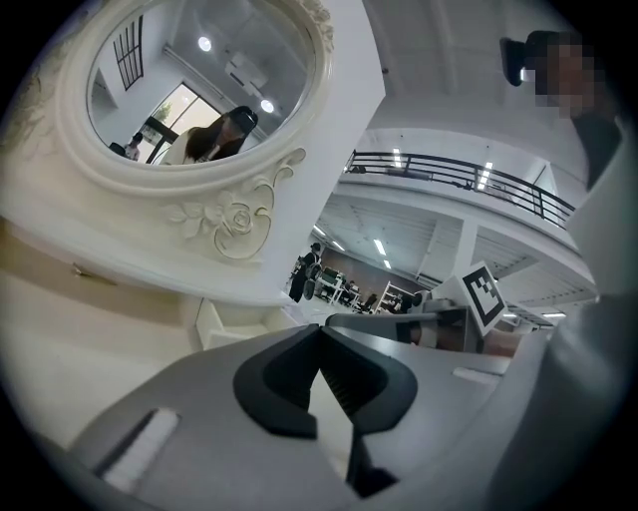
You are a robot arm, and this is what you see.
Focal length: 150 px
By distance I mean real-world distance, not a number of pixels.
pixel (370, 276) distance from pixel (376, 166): 351 centimetres
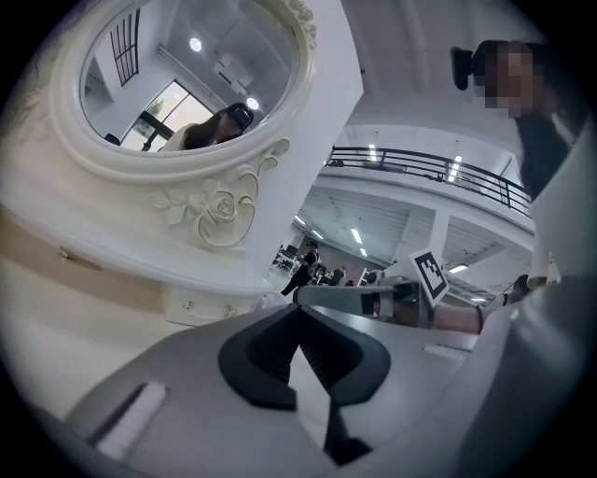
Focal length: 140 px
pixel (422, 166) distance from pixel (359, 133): 229 centimetres
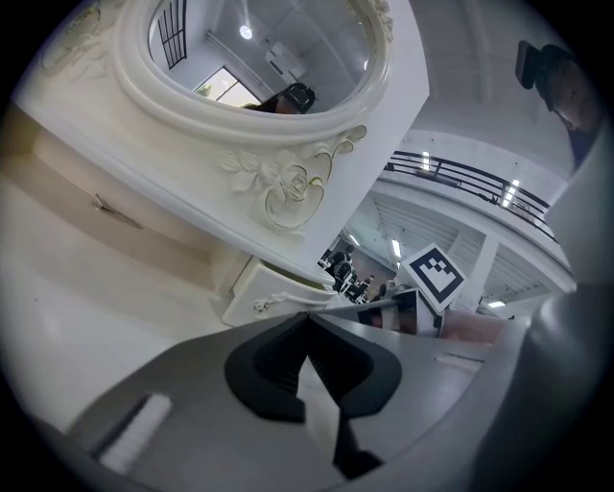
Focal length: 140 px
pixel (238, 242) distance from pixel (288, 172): 17 centimetres
